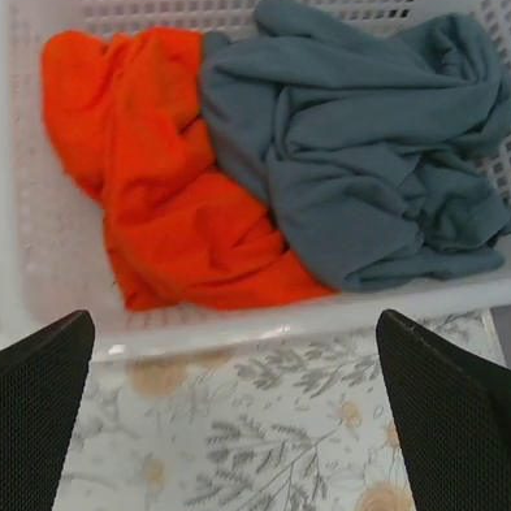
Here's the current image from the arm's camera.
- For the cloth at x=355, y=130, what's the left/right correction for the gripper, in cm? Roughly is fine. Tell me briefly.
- 7 cm to the right or so.
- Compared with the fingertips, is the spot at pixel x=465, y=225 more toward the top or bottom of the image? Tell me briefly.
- The spot at pixel x=465, y=225 is closer to the top edge than the fingertips.
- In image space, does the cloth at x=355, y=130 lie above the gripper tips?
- Yes.
